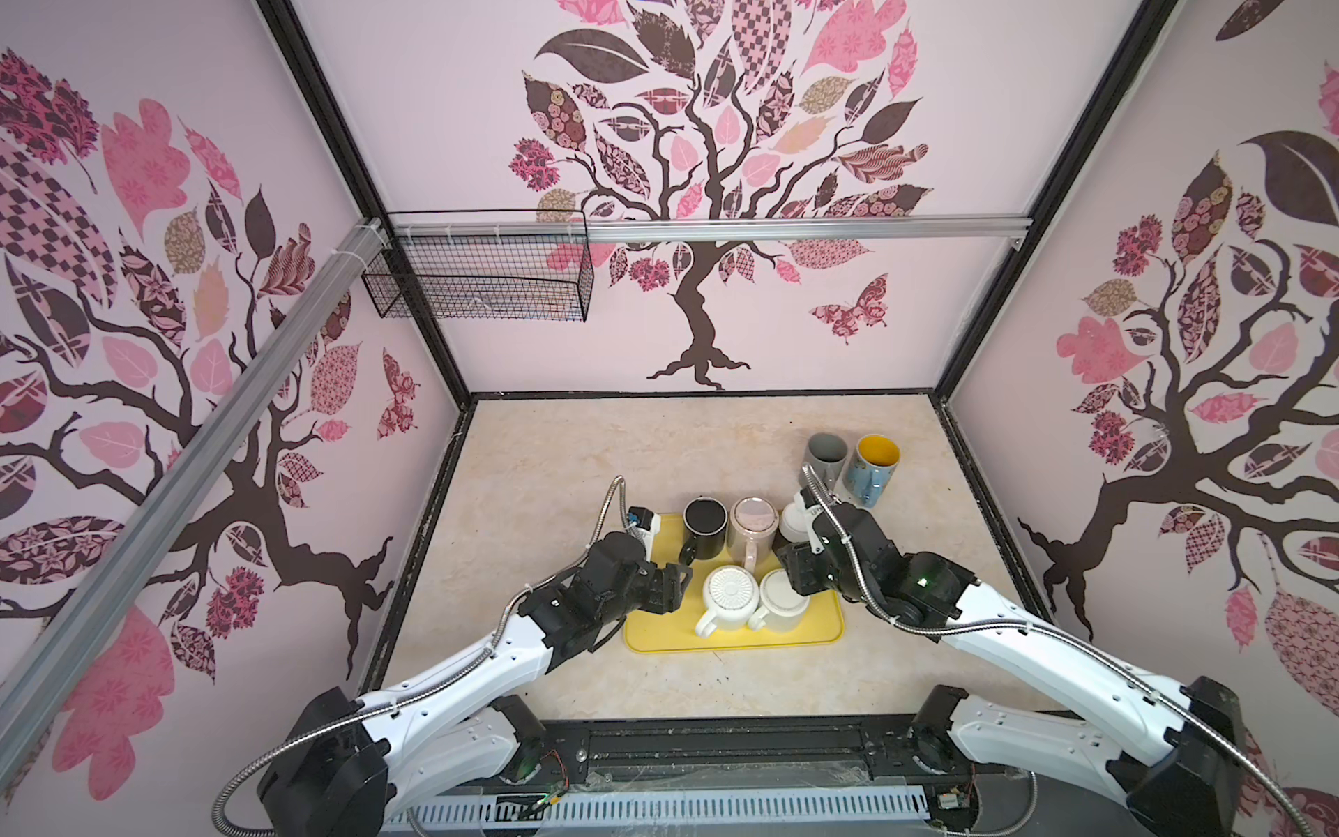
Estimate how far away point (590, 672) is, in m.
0.84
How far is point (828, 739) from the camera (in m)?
0.77
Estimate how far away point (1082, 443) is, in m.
0.85
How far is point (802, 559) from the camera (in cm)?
68.5
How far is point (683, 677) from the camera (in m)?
0.83
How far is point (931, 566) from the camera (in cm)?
55.2
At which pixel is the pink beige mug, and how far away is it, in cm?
(751, 533), 87.4 cm
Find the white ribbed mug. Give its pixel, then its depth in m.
(731, 596), 0.822 m
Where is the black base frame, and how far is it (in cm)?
(704, 755), 76.3 cm
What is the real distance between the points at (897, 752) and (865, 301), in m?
0.85
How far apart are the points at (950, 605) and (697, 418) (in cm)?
75.3
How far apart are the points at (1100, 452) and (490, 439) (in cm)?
116.1
